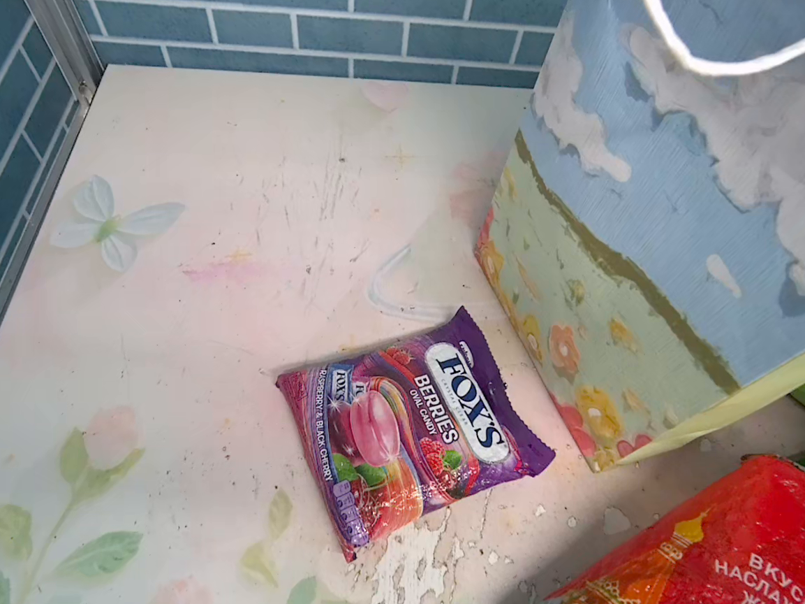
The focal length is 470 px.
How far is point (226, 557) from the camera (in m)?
0.319
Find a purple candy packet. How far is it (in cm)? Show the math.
Position in the image: (413, 430)
Edge pixels: (311, 469), (503, 381)
Apparent span = √((503 - 311)² + (469 - 381)²) = 211 px
Physical span ≈ 15.6 cm
Depth = focal length · physical span / apparent span = 470 · 15.6 / 211 = 34.7 cm
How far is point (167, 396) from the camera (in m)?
0.366
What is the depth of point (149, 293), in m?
0.405
